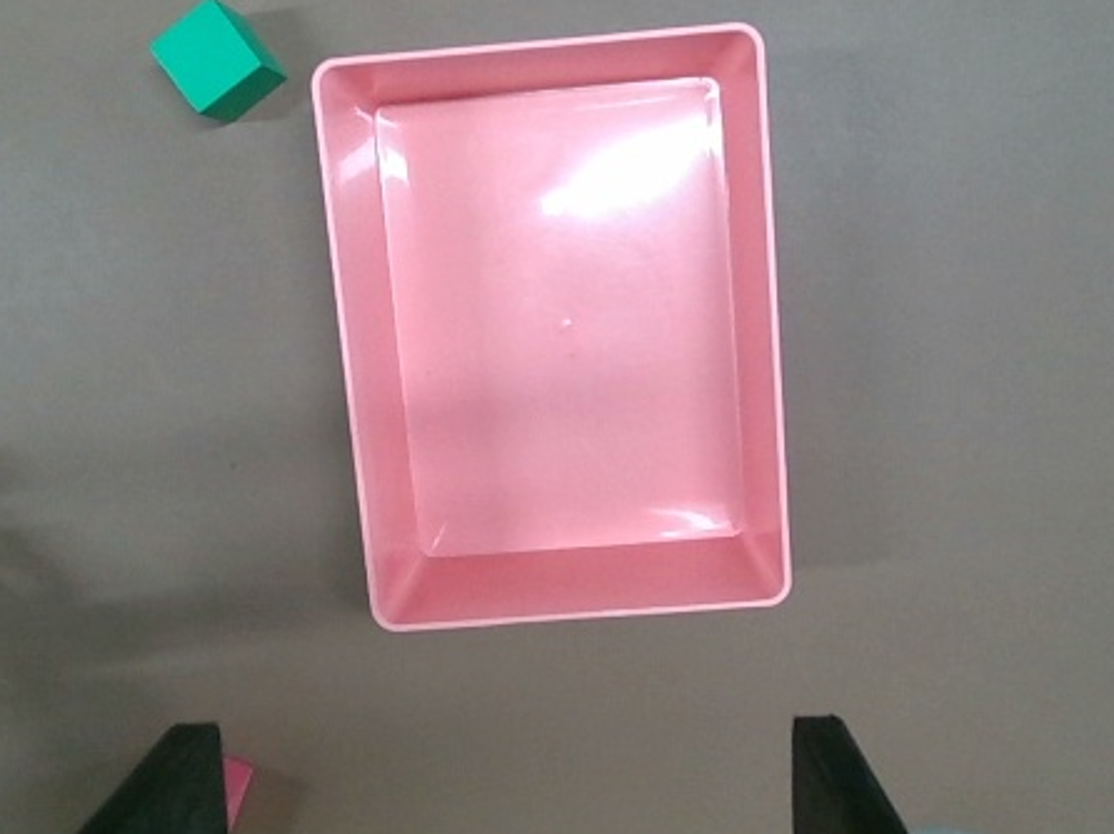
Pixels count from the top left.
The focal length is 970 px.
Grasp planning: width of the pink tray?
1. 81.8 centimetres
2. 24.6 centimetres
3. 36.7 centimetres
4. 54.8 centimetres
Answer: 2
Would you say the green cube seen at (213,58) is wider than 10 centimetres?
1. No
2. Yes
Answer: 1
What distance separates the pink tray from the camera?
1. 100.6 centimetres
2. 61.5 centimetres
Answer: 2
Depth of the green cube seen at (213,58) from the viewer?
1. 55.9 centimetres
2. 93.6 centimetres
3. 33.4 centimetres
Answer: 1
